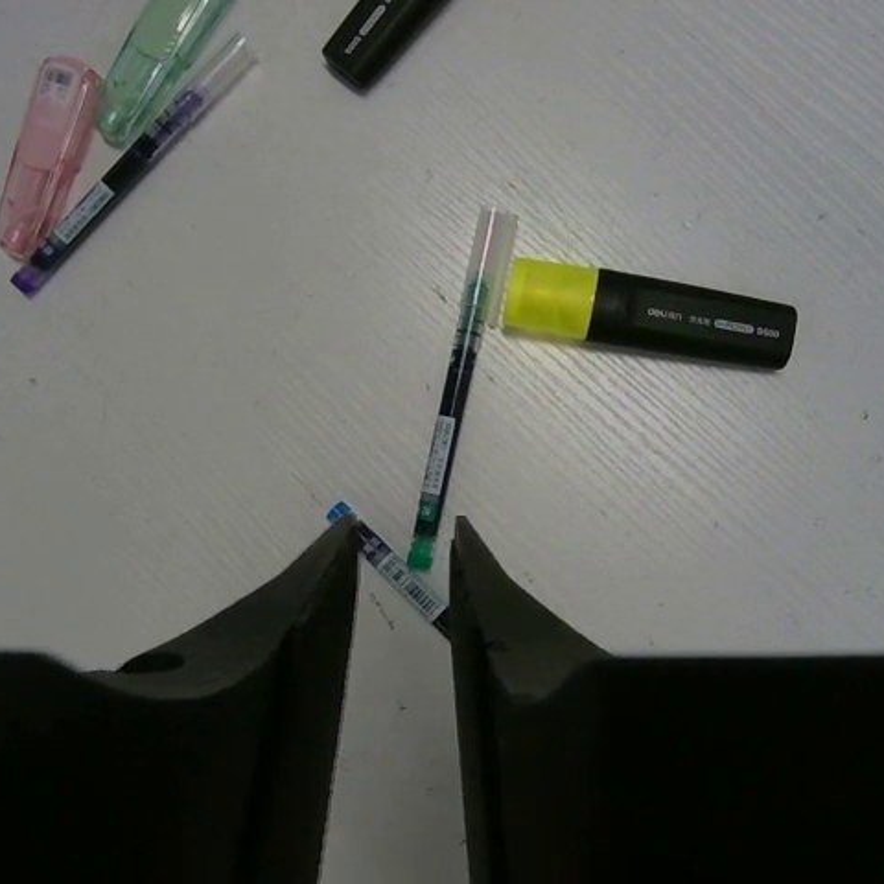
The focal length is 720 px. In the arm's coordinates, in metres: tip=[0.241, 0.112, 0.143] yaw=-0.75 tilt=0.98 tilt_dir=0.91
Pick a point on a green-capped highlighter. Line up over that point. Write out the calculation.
Green-capped highlighter: pixel (172, 28)
Going straight down, the gripper lands at: (459, 525)
Offset right in the image ≈ -0.119 m
Offset up in the image ≈ 0.203 m
Image right, in the arm's axes = (cos(yaw), sin(yaw)) = (cos(-0.75), sin(-0.75)) = (0.732, -0.682)
Image up, in the arm's axes = (-sin(yaw), cos(yaw)) = (0.682, 0.732)
Move = offset right × image right + offset up × image up = -0.119 × (0.732, -0.682) + 0.203 × (0.682, 0.732) = (0.051, 0.230) m
Goal = tip + move = (0.241, 0.112) + (0.051, 0.230) = (0.292, 0.342) m
Distance to move = √(0.051² + 0.230²) = 0.236 m
Lined up before the move (within 0.02 m)? 0.236 ≥ 0.02, so no
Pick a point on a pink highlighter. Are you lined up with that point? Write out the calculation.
Pink highlighter: pixel (61, 109)
Going straight down, the gripper lands at: (459, 525)
Offset right in the image ≈ -0.166 m
Offset up in the image ≈ 0.171 m
Image right, in the arm's axes = (cos(yaw), sin(yaw)) = (cos(-0.75), sin(-0.75)) = (0.732, -0.682)
Image up, in the arm's axes = (-sin(yaw), cos(yaw)) = (0.682, 0.732)
Move = offset right × image right + offset up × image up = -0.166 × (0.732, -0.682) + 0.171 × (0.682, 0.732) = (-0.005, 0.238) m
Goal = tip + move = (0.241, 0.112) + (-0.005, 0.238) = (0.236, 0.350) m
Distance to move = √((-0.005)² + 0.238²) = 0.238 m
Lined up (within 0.02 m)? 0.238 ≥ 0.02, so no
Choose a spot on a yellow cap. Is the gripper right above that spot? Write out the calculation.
Yellow cap: pixel (549, 295)
Going straight down, the gripper lands at: (459, 525)
Offset right in the image ≈ 0.034 m
Offset up in the image ≈ 0.085 m
Image right, in the arm's axes = (cos(yaw), sin(yaw)) = (cos(-0.75), sin(-0.75)) = (0.732, -0.682)
Image up, in the arm's axes = (-sin(yaw), cos(yaw)) = (0.682, 0.732)
Move = offset right × image right + offset up × image up = 0.034 × (0.732, -0.682) + 0.085 × (0.682, 0.732) = (0.083, 0.039) m
Goal = tip + move = (0.241, 0.112) + (0.083, 0.039) = (0.324, 0.151) m
Distance to move = √(0.083² + 0.039²) = 0.092 m
Lined up (within 0.02 m)? 0.092 ≥ 0.02, so no
